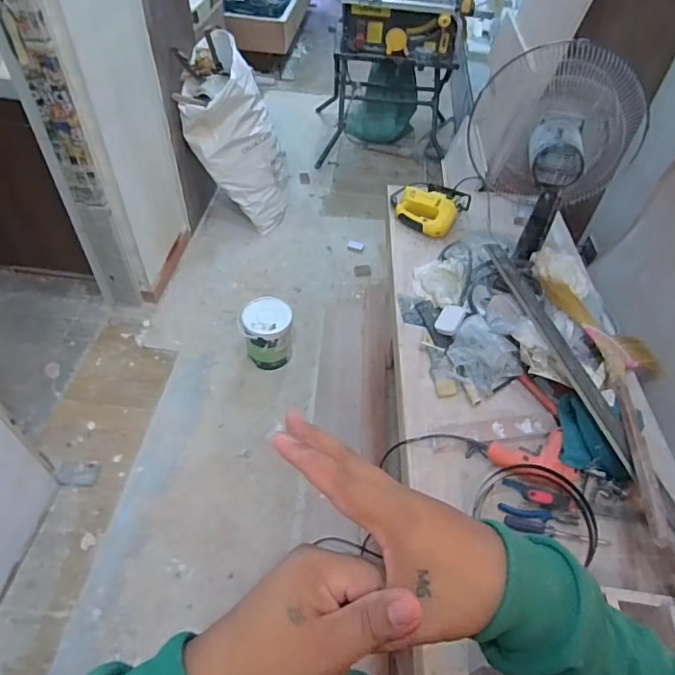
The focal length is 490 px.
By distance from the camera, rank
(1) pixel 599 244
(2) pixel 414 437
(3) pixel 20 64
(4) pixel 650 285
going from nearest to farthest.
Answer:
(2) pixel 414 437
(3) pixel 20 64
(4) pixel 650 285
(1) pixel 599 244

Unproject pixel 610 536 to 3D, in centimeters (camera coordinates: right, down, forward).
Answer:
(50.8, 36.7, 91.7)

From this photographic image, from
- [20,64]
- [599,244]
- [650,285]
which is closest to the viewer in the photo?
[20,64]

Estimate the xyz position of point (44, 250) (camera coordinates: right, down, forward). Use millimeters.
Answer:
(-1132, -343, 1941)

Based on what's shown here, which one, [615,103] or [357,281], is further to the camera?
[357,281]

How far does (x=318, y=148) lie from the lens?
258.3 cm

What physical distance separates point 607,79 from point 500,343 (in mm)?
643

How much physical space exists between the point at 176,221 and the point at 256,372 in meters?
0.754

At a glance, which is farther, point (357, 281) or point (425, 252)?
point (357, 281)

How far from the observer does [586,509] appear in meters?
0.923

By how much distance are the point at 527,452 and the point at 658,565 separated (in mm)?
289

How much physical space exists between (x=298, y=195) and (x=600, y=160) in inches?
59.20

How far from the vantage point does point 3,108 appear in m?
1.617

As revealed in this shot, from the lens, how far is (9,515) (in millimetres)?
1273

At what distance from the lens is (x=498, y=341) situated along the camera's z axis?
3.737 ft

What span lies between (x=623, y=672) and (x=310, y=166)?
8.192ft

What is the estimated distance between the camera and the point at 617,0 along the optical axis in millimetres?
1425

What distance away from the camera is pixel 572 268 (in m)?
1.276

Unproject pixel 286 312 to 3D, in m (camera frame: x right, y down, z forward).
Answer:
(-0.171, -0.089, 1.663)

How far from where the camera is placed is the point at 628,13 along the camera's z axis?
55.98 inches

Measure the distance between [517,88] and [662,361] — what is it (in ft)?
3.107

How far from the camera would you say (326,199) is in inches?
92.94

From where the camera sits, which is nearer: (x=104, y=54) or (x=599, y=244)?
(x=104, y=54)
